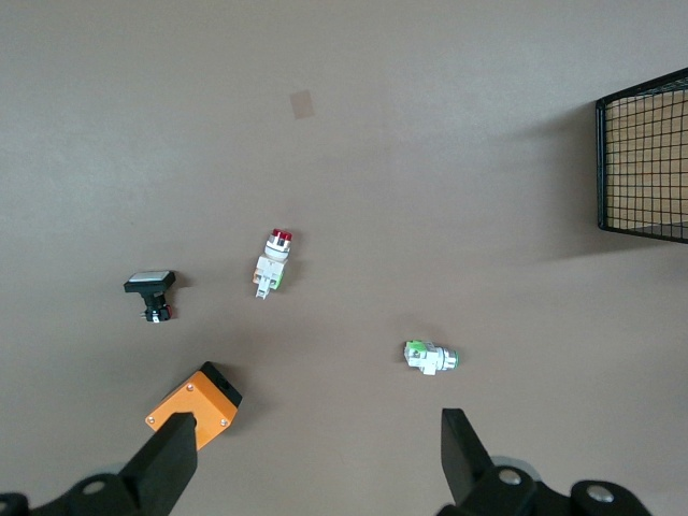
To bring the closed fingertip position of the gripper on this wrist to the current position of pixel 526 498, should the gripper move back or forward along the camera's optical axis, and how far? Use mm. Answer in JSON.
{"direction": "back", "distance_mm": 68}

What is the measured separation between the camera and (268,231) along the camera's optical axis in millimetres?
514

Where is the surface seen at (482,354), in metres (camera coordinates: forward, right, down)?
(0.546, 0.177, 0.120)

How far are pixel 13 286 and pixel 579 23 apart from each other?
2.478 feet

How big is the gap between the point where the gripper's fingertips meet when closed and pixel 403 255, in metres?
0.372

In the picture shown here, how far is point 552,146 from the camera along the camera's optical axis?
49.7cm

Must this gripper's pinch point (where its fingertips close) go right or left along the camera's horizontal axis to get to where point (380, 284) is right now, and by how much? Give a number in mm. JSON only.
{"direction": "right", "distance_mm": 51}

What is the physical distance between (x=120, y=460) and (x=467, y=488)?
610 millimetres

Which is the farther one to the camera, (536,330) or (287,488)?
(287,488)

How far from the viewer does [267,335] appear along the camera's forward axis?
1.768ft

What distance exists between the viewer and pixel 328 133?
1.616 feet

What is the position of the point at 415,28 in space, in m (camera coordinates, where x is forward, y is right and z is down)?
(0.472, 0.078, -0.267)

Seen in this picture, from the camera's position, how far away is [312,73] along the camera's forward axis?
1.575 feet

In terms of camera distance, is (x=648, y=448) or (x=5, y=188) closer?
(x=5, y=188)

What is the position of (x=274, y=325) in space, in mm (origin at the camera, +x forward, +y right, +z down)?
(536, -93, 80)

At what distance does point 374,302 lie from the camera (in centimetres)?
53.2

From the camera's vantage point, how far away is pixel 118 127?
1.604 ft

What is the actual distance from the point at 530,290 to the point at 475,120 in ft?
0.732

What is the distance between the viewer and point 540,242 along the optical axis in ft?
1.701

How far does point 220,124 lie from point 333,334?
0.293 m

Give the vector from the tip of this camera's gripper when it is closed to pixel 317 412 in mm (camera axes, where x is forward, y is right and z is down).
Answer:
(395, -30, 139)

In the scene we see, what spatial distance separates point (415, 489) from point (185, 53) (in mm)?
637

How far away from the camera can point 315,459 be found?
1.882ft

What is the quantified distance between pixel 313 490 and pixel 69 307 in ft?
1.342

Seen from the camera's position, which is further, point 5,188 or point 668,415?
point 668,415
